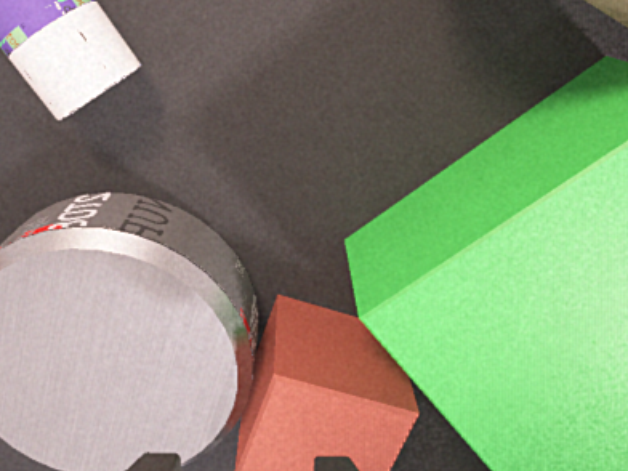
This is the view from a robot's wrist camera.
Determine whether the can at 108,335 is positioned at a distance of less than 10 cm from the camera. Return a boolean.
false
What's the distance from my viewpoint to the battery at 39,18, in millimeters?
around 140 mm
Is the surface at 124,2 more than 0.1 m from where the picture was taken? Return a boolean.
true
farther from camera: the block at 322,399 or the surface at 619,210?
the block at 322,399
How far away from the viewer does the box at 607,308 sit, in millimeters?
around 149 mm
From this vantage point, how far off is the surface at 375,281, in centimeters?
around 15.8 cm
